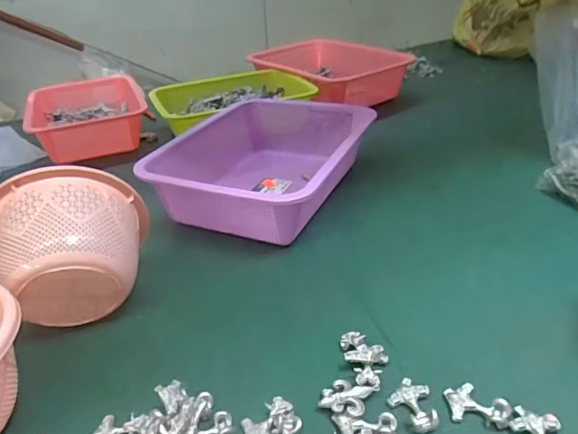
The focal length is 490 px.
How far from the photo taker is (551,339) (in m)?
0.404

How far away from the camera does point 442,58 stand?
121.2 centimetres

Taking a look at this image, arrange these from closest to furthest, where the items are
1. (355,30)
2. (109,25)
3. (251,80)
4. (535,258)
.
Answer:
(535,258) < (251,80) < (109,25) < (355,30)

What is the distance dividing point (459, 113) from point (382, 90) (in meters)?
0.141

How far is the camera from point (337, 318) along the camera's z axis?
0.442 meters

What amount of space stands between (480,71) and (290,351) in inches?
34.77

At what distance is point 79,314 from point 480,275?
1.238ft

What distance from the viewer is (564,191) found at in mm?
590

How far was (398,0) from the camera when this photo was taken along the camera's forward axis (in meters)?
1.985

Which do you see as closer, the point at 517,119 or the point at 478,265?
the point at 478,265

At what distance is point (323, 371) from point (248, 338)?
75 millimetres

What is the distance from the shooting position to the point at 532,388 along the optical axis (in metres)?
0.367

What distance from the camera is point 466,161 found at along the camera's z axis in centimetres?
68.9

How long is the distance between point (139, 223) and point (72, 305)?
100 mm

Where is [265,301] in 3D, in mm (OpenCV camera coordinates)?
(-23, 80, 466)

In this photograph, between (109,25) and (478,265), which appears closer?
(478,265)

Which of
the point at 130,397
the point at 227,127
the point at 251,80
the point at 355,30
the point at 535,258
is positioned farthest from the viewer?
the point at 355,30

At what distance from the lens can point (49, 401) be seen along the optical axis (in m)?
0.374

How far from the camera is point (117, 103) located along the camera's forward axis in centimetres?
93.3

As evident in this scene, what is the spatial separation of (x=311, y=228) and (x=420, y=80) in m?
0.629

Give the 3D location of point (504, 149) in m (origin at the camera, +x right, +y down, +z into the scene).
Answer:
(0.300, -0.094, 0.706)

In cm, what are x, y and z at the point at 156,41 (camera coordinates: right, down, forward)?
(-50.1, -66.3, 182.7)

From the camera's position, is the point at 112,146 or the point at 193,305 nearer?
the point at 193,305
